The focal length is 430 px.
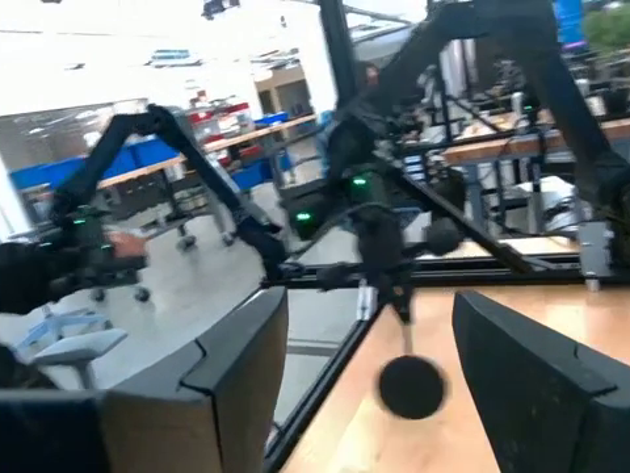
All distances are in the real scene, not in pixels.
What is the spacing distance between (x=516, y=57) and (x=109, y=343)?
1001mm

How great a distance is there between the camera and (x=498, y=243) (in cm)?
63.3

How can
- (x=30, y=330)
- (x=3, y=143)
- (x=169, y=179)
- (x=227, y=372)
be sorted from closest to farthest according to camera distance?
(x=227, y=372) < (x=30, y=330) < (x=169, y=179) < (x=3, y=143)

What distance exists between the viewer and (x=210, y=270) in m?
3.715

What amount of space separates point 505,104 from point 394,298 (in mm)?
1989

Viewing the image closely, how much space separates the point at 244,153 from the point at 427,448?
15.627 feet

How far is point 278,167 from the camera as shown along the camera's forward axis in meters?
5.080

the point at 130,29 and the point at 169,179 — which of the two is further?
the point at 130,29

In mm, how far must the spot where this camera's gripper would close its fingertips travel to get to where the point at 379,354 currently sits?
479

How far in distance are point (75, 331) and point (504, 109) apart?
316.3cm

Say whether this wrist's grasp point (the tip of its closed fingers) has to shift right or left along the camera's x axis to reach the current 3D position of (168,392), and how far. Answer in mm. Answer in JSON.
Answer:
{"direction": "left", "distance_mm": 36}

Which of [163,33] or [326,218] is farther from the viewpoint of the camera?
[163,33]

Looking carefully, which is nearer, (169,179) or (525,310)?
(525,310)

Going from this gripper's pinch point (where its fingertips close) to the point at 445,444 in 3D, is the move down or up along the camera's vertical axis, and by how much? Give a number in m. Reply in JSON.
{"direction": "down", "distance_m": 0.177}

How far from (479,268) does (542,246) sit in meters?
0.131

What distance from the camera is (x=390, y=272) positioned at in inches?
21.27

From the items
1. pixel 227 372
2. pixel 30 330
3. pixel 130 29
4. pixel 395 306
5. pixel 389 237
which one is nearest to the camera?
pixel 227 372

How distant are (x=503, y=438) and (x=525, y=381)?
1.6 cm

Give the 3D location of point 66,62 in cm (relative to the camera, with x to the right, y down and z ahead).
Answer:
(-275.3, -193.1, 481.8)

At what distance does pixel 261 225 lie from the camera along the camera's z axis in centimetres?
82.2

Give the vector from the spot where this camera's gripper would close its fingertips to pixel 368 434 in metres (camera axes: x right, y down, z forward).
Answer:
(0.039, 0.184, 0.325)

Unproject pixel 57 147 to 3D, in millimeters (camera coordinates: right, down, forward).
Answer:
(-2840, -979, 4811)

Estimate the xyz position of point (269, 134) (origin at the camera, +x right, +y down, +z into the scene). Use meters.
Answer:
(-0.520, -1.190, 5.005)

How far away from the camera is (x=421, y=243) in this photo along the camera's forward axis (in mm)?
534

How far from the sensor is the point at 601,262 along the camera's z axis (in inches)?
22.91

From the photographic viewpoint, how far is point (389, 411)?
45.4cm

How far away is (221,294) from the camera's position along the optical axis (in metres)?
3.130
